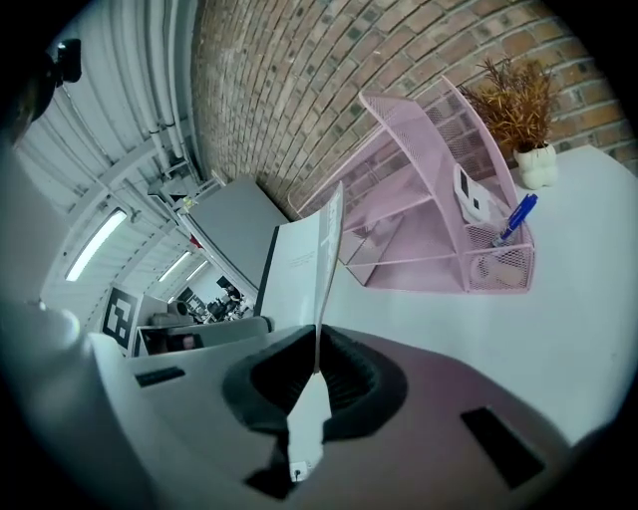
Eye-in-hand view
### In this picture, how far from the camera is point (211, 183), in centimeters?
128.6 centimeters

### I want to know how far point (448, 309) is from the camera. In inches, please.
6.8 inches

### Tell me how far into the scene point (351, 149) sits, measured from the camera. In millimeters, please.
503 millimeters

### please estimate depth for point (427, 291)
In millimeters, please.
221 millimeters

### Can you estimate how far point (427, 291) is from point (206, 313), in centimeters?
635.9 centimeters

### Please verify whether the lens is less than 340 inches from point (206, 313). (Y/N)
Y

